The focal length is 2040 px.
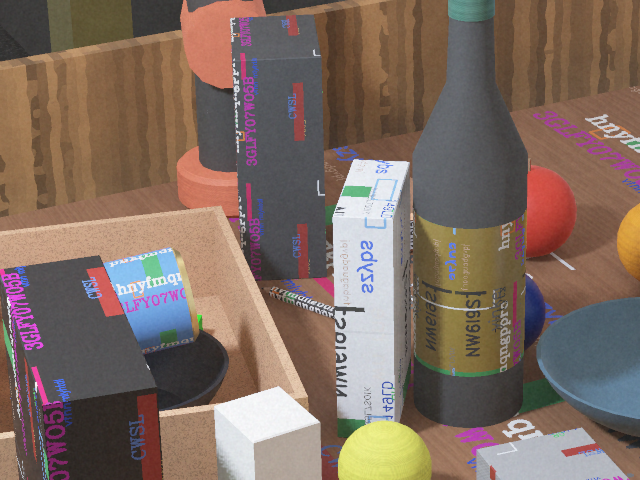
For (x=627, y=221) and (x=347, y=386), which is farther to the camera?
(x=627, y=221)

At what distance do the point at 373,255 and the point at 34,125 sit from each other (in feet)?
1.776

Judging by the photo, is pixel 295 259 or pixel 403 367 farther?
pixel 295 259

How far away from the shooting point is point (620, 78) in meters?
2.022

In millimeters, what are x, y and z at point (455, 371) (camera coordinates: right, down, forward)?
(91, 88, 1374)

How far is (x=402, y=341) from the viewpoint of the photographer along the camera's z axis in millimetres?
1394

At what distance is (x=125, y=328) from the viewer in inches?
42.30

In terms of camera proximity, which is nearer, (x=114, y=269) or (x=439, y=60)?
(x=114, y=269)

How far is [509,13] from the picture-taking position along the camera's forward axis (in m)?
1.936

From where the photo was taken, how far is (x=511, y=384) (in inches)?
54.73

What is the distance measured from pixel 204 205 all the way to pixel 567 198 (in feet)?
1.012

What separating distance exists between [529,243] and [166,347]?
35.5cm

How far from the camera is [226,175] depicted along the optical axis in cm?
169.9

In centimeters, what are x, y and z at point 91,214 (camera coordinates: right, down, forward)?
(-19.2, -2.1, 172.0)

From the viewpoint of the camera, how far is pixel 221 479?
107.7 cm

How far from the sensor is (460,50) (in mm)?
1300

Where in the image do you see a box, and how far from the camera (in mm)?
(372, 294), 1332 mm

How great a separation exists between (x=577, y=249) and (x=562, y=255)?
0.055ft
